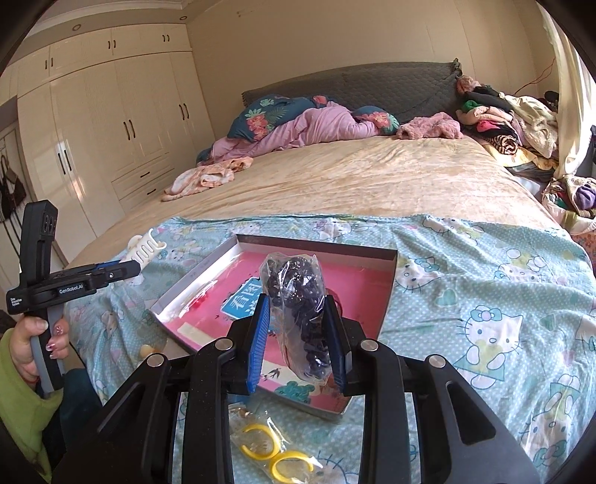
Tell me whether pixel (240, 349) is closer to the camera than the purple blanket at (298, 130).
Yes

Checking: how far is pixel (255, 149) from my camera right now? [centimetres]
146.7 centimetres

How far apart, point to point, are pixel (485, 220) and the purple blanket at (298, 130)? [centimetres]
132.8 centimetres

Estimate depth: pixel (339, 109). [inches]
52.8 inches

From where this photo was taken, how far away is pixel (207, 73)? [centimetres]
217.0 centimetres

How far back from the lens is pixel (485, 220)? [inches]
14.0 inches

